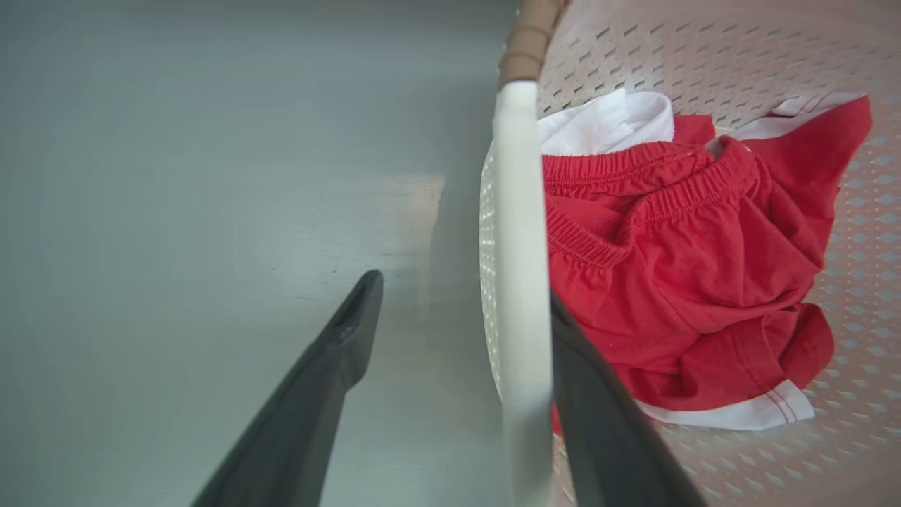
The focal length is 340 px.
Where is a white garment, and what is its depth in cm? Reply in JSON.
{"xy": [621, 120], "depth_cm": 19.0}
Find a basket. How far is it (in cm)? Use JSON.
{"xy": [730, 55], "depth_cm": 15.5}
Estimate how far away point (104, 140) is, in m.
0.21
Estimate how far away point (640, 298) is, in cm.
19.1
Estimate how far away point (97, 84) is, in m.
0.21
